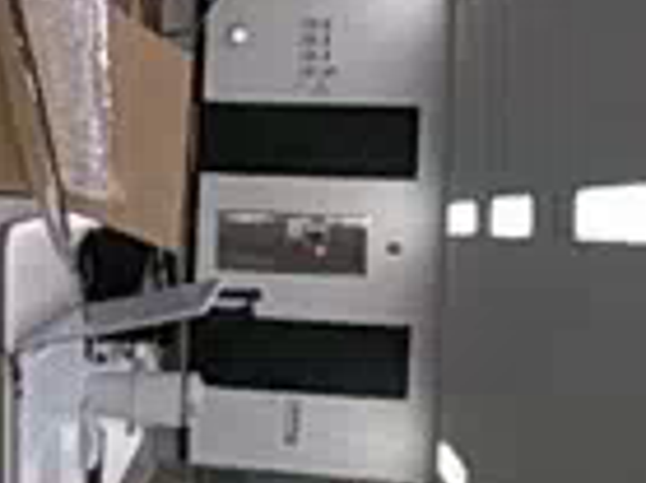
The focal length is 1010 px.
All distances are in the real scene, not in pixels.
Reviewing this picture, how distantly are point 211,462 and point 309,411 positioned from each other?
1.163 m

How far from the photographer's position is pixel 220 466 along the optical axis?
423.76 inches

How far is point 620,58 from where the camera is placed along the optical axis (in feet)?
19.197

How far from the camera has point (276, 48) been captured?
10.447 meters

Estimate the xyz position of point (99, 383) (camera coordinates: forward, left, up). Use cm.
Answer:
(166.2, 37.4, -24.0)

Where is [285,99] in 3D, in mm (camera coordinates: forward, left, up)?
(10472, 411, 1455)

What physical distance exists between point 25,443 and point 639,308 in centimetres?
459.9

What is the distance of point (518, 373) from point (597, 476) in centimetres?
194.4

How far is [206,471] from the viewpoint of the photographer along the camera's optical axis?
10758 mm

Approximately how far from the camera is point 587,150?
20.813ft

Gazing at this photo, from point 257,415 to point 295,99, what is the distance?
3.323 metres

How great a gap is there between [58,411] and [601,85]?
5214 millimetres

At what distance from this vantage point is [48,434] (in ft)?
4.395

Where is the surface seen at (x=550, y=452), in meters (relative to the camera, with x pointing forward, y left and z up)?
(6.836, -1.371, -1.329)

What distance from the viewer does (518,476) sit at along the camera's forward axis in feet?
24.939

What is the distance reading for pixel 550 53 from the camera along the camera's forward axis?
7.253m

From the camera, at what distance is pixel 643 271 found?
5.330 meters
